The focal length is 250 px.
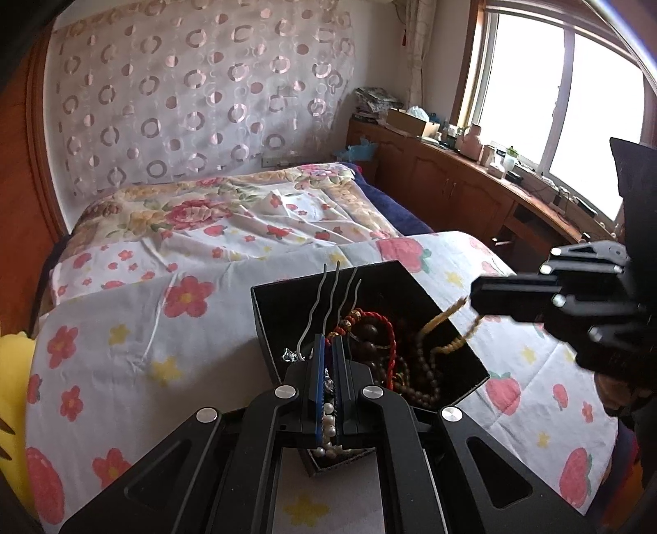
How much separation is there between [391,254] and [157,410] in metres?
0.309

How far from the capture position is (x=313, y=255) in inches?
11.67

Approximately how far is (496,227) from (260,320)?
1362mm

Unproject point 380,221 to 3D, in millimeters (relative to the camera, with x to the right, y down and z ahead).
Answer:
(198, -222, 937)

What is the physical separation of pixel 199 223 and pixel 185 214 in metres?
0.108

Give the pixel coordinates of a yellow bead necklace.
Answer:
[446,314]

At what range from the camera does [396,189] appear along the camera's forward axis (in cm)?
168.4

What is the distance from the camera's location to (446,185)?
4.313ft

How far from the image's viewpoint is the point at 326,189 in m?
1.078

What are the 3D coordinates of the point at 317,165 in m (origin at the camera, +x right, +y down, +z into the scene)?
(-0.058, -0.616, 1.267)

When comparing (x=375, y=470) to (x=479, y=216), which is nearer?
(x=375, y=470)

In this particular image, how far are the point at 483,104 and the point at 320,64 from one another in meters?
1.259

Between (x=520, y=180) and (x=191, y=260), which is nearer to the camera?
(x=191, y=260)

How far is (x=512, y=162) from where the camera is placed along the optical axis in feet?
3.738

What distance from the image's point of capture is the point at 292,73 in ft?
4.496

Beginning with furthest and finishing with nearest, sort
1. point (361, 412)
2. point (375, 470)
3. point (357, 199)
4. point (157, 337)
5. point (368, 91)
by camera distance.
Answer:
point (368, 91), point (357, 199), point (157, 337), point (375, 470), point (361, 412)

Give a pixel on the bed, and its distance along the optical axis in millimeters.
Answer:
(230, 222), 810 millimeters

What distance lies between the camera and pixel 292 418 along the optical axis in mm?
70

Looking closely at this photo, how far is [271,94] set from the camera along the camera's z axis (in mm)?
1437

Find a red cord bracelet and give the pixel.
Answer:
[386, 329]

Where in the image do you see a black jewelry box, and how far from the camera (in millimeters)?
[370, 284], 207 millimeters
